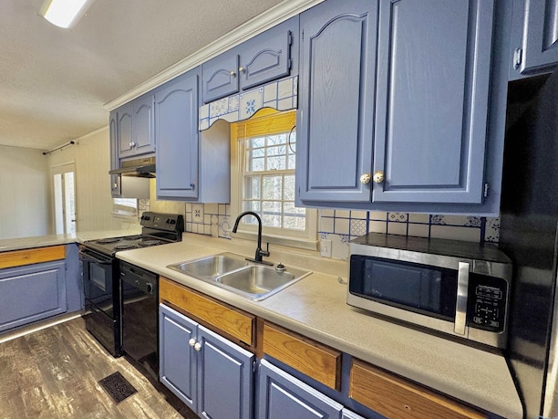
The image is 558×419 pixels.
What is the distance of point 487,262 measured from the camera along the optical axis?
29.9 inches

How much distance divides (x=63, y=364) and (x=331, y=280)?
7.38 feet

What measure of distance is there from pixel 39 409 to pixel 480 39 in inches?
114

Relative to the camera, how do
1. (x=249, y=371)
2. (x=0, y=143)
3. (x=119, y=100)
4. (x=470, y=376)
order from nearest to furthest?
(x=470, y=376) < (x=249, y=371) < (x=119, y=100) < (x=0, y=143)

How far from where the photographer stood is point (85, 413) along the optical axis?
59.8 inches

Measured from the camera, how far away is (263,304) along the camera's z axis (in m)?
1.08

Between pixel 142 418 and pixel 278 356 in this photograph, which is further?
pixel 142 418

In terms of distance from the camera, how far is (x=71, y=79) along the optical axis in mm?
2058

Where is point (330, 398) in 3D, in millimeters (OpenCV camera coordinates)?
(186, 683, 890)

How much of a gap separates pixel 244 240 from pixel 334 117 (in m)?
1.18

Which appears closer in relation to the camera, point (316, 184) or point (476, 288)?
point (476, 288)

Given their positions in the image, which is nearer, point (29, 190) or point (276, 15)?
point (276, 15)

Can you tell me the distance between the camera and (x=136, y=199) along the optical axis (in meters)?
3.04

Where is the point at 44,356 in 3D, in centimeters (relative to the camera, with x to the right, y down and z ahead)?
(-196, 123, 207)

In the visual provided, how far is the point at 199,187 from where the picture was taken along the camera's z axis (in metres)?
1.81

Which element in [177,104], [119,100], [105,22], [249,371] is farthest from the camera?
[119,100]

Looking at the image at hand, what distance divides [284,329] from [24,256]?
106 inches

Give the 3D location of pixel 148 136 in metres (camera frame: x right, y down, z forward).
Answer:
(-1.14, -0.64, 2.16)

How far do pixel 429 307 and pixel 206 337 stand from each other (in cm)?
105

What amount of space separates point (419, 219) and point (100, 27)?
2014 millimetres

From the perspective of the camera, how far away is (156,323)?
5.32ft

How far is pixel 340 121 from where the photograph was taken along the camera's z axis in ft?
3.52

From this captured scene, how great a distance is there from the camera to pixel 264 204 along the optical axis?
1912 millimetres
